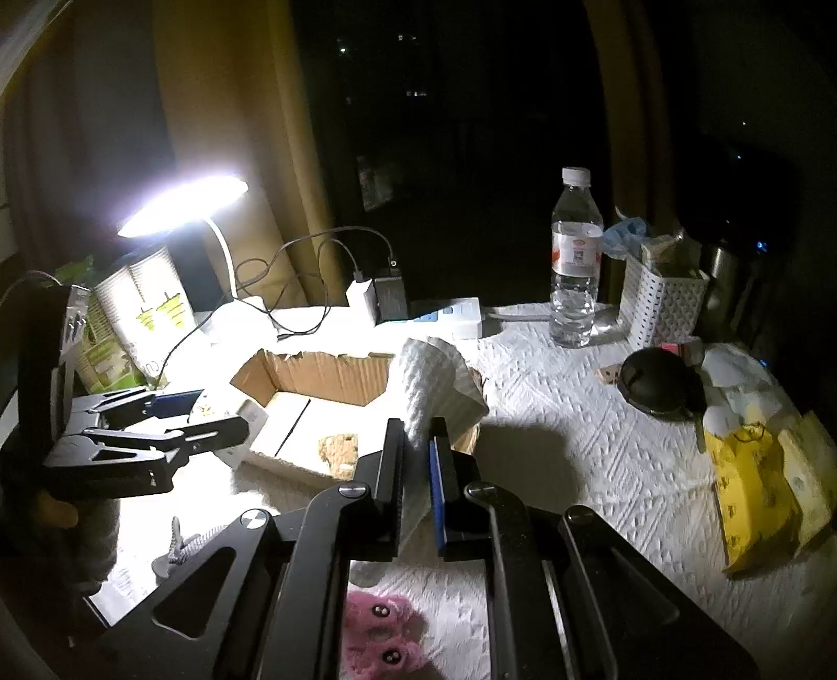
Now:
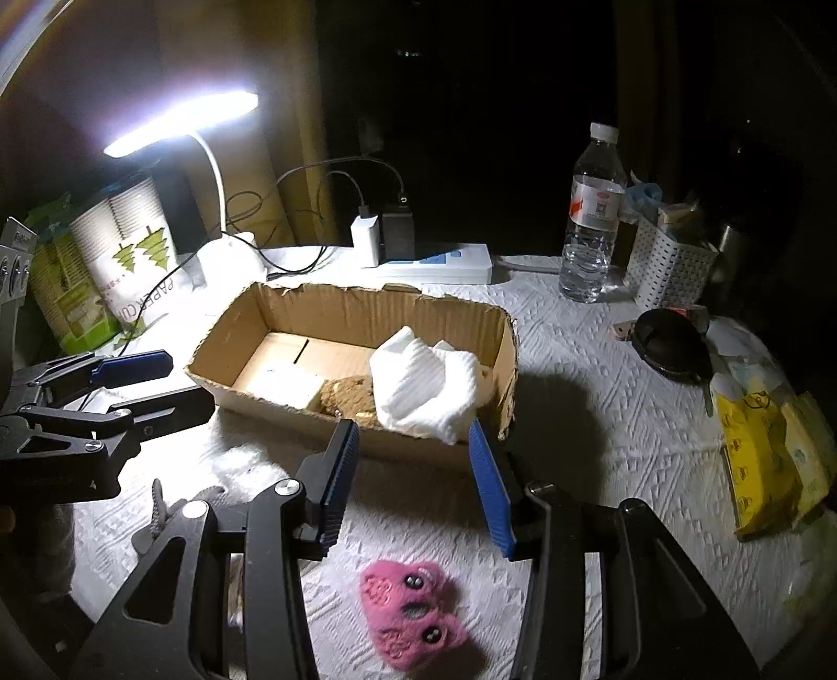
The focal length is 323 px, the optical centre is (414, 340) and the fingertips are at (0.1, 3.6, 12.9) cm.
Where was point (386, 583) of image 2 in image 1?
[356, 609]
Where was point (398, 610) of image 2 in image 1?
[363, 633]
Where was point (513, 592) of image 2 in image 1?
[476, 628]
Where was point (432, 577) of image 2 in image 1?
[399, 609]
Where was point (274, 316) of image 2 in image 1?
[280, 378]
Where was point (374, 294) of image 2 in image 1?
[362, 359]
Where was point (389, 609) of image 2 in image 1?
[356, 631]
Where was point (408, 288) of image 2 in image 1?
[388, 355]
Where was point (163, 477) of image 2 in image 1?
[181, 516]
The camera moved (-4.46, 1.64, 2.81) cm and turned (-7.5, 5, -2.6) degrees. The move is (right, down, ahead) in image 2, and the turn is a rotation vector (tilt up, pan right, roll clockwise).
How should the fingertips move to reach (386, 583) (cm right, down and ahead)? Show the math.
Same point in image 1: (356, 609)
Lens distortion: too large to triangulate
Depth by eye ≈ 14.7 cm
Right of the camera ≈ -1.6 cm
Down from the camera ≈ 14.0 cm
From the fingertips = (right, down, depth) - fingertips = (-1.6, 14.0, 14.7) - (0.1, 3.6, 12.9) = (-1.7, 10.4, 1.8) cm
Would the fingertips close on that exact spot? no
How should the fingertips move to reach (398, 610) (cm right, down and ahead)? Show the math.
Same point in image 1: (363, 633)
Lens distortion: too large to triangulate
Depth by eye ≈ 13.0 cm
Right of the camera ≈ -0.9 cm
Down from the camera ≈ 14.7 cm
From the fingertips = (right, down, depth) - fingertips = (-0.9, 14.7, 13.0) - (0.1, 3.6, 12.9) = (-1.0, 11.1, 0.1) cm
Would the fingertips close on that exact spot? no
